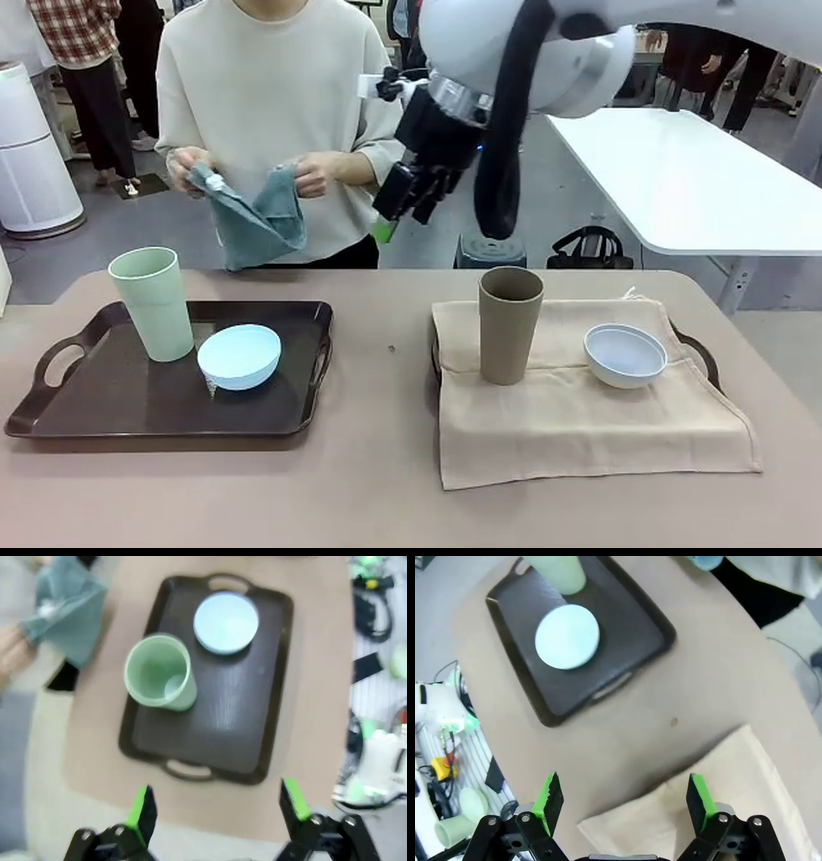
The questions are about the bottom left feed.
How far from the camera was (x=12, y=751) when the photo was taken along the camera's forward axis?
1.449m

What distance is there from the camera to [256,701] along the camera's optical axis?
1.409 ft

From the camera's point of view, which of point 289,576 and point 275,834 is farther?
point 289,576

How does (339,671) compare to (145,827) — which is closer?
(145,827)

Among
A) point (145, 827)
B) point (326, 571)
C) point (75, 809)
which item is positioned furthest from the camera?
point (75, 809)

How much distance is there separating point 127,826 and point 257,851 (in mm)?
1450

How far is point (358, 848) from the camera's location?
64 millimetres

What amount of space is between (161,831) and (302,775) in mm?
1167

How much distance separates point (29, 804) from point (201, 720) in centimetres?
186.7

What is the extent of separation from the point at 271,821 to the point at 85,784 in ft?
1.296

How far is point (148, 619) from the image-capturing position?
0.439 meters

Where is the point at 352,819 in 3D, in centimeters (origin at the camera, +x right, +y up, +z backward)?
(6.8, -4.9, -8.2)

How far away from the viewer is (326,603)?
44.1 cm

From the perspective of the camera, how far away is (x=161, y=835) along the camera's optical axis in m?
1.291

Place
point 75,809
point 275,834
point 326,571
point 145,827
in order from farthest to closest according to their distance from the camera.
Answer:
point 75,809
point 326,571
point 275,834
point 145,827

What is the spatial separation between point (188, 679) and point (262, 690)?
193mm

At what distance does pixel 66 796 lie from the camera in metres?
1.375

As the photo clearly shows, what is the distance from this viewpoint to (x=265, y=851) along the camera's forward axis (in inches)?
48.38

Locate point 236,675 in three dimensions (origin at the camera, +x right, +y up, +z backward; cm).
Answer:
(6.5, 6.8, -43.6)

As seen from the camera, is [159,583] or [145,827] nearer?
[145,827]

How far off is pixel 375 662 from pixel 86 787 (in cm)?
83.4

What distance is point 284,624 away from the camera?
0.431 m

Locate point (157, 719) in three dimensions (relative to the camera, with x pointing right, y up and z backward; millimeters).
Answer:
(-88, -16, -440)
